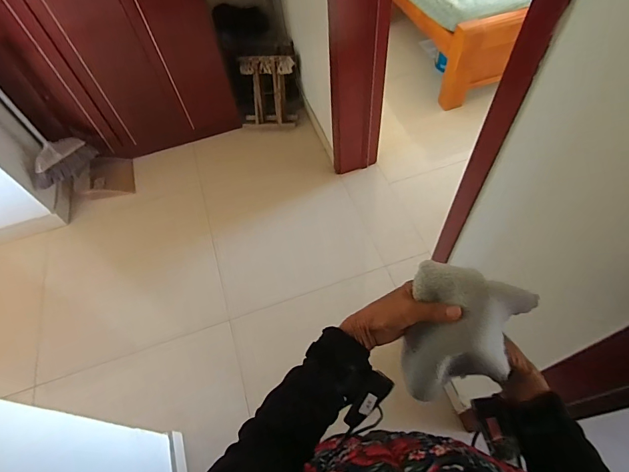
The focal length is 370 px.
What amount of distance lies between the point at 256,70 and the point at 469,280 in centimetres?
188.3

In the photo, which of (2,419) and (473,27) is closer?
(2,419)

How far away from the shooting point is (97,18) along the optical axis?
4.976ft

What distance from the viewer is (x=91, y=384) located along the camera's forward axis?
145.9 cm

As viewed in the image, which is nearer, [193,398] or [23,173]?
[193,398]

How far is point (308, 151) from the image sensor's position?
204.9 cm

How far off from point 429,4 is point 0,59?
206.5 centimetres

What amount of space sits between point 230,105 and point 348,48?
86.0 cm

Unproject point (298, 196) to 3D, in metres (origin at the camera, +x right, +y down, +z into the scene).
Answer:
(-0.086, -0.210, 1.958)

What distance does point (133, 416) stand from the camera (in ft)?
4.706

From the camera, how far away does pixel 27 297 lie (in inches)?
65.63

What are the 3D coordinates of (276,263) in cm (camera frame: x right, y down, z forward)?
(-17.6, 12.6, 175.0)

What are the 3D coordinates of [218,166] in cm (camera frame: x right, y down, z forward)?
(-52.8, -38.2, 202.9)

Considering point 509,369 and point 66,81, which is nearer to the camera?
point 509,369

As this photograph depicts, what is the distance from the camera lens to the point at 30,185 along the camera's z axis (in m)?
1.684

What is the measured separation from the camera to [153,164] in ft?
6.686

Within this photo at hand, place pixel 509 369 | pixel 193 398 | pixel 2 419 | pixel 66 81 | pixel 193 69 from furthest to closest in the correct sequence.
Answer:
pixel 193 69 → pixel 66 81 → pixel 193 398 → pixel 2 419 → pixel 509 369

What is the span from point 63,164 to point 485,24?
2099mm

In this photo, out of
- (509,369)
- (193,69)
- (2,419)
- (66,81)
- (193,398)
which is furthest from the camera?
(193,69)

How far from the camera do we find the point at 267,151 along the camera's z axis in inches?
82.45

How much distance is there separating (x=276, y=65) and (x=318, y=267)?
111.2 cm

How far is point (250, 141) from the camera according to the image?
2.120m

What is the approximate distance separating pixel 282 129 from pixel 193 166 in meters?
0.544
